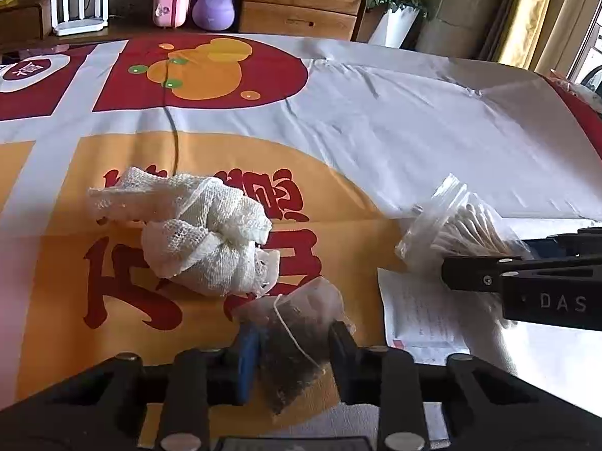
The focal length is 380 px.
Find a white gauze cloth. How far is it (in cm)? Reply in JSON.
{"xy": [202, 230], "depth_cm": 15.4}
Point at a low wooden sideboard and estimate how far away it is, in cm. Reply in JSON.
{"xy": [318, 2], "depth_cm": 136.5}
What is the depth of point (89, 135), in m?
0.258
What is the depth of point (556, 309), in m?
0.121
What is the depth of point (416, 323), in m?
0.193
